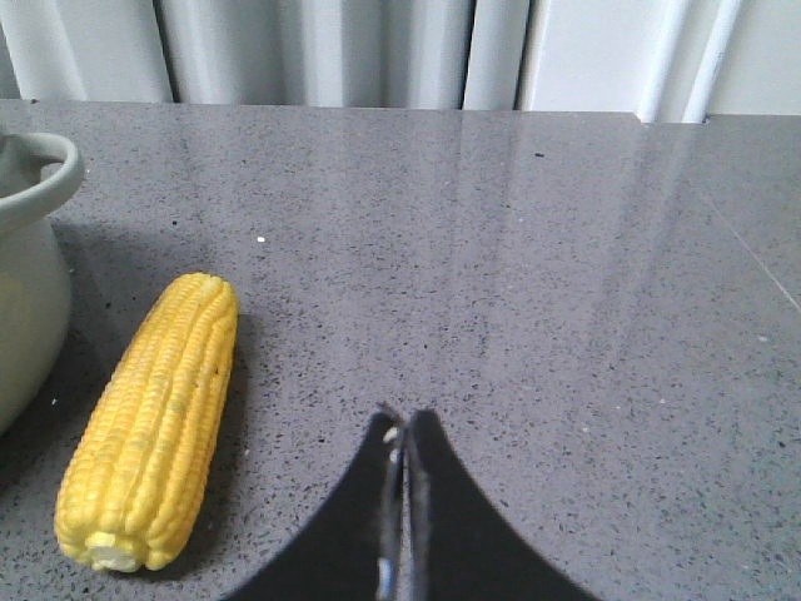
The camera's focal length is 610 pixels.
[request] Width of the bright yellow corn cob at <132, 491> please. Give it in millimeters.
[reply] Around 49 millimeters
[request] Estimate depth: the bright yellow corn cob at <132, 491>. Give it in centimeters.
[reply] Around 21.9 centimeters
